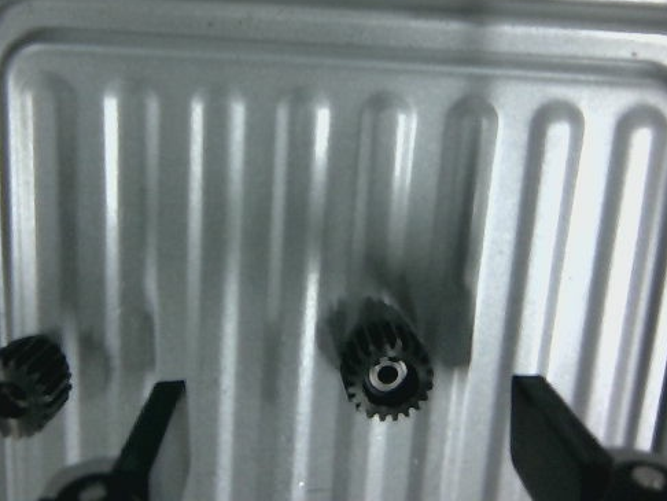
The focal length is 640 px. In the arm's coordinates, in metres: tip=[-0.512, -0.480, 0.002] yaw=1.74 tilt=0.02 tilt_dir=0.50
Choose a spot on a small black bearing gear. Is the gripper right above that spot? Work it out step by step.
Small black bearing gear: at (19, 385)
Going straight down, the gripper lands at: (345, 396)
Gap right in the image ~ -0.076 m
Gap up in the image ~ 0.012 m
Image right, in the arm's axes = (cos(yaw), sin(yaw)) = (cos(1.74), sin(1.74)) = (-0.168, 0.986)
Image up, in the arm's axes = (-sin(yaw), cos(yaw)) = (-0.986, -0.168)
Move = gap right * image right + gap up * image up = -0.076 * (-0.168, 0.986) + 0.012 * (-0.986, -0.168) = (0.001, -0.077) m
New position = tip + move = (-0.512, -0.480) + (0.001, -0.077) = (-0.511, -0.557) m
Distance to move = sqrt(0.001**2 + (-0.077)**2) = 0.077 m
Lined up (within 0.02 m)? 0.077 >= 0.02, so no
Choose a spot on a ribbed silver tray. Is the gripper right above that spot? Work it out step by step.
Ribbed silver tray: at (169, 161)
Going straight down, the gripper lands at: (345, 396)
Gap right in the image ~ -0.041 m
Gap up in the image ~ 0.062 m
Image right, in the arm's axes = (cos(yaw), sin(yaw)) = (cos(1.74), sin(1.74)) = (-0.168, 0.986)
Image up, in the arm's axes = (-sin(yaw), cos(yaw)) = (-0.986, -0.168)
Move = gap right * image right + gap up * image up = -0.041 * (-0.168, 0.986) + 0.062 * (-0.986, -0.168) = (-0.054, -0.051) m
New position = tip + move = (-0.512, -0.480) + (-0.054, -0.051) = (-0.566, -0.531) m
Distance to move = sqrt((-0.054)**2 + (-0.051)**2) = 0.074 m
Lined up (within 0.02 m)? 0.074 >= 0.02, so no
